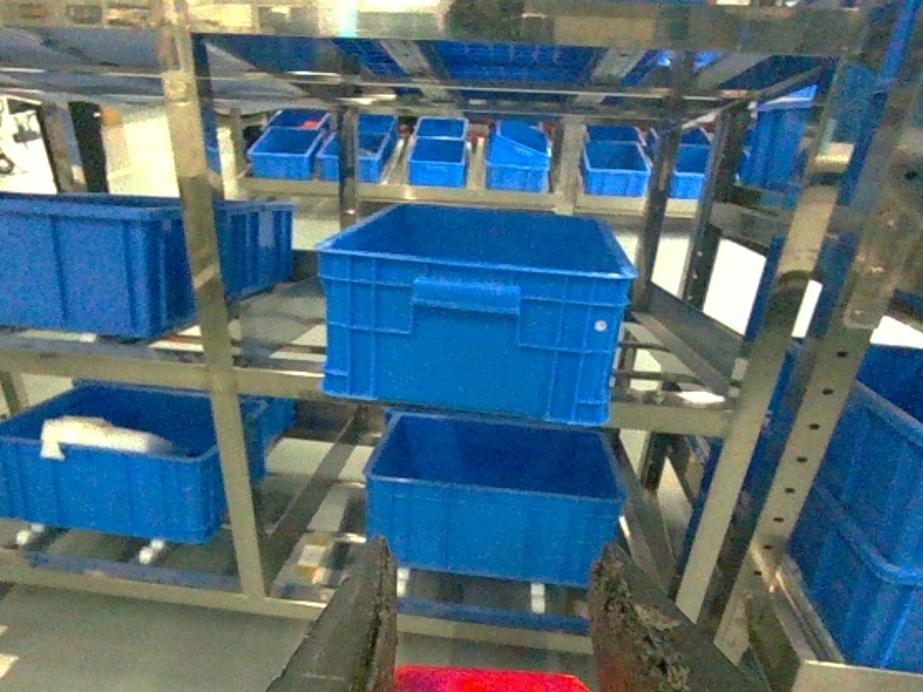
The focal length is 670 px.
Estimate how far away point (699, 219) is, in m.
1.302
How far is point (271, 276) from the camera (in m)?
1.399
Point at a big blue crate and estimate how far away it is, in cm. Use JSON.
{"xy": [463, 307], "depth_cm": 64.2}
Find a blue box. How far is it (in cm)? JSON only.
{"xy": [146, 497], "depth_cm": 113.3}
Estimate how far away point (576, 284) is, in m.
0.631
